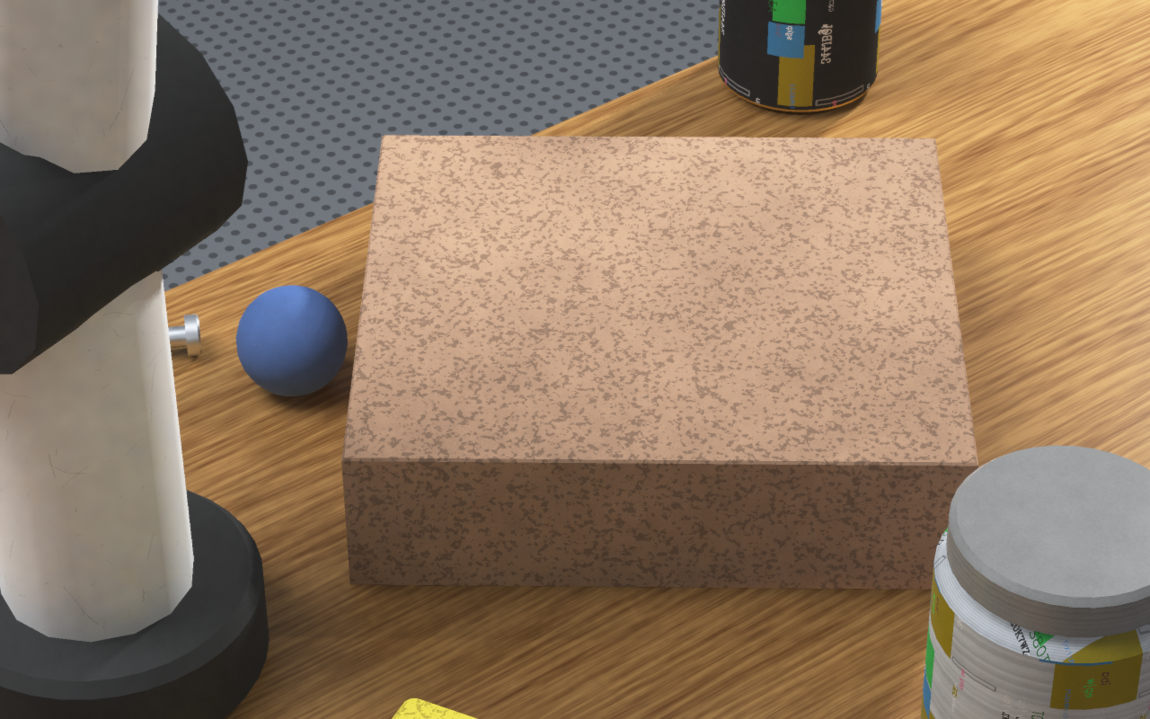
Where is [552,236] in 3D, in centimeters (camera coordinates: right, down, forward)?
(-0.8, -4.3, 108.6)

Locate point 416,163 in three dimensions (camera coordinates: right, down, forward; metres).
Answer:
(-0.058, -0.072, 1.123)

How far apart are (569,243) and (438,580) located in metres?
0.137

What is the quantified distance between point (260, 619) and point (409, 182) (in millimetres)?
204

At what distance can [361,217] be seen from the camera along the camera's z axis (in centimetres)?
119.2

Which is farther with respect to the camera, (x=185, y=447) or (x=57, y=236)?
(x=185, y=447)

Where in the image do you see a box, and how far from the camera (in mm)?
(656, 365), 1027 mm

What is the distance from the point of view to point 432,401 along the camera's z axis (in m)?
1.013

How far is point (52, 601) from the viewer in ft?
3.097

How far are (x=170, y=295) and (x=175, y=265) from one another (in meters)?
1.439

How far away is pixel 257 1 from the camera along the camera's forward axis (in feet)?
9.565

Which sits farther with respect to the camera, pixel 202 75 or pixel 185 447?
pixel 185 447

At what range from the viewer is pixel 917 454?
0.990 meters

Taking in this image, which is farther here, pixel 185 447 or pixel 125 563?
pixel 185 447

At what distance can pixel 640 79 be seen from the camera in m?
2.803

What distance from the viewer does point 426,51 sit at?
2843mm

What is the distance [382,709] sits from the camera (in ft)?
3.206

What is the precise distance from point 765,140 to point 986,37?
198mm
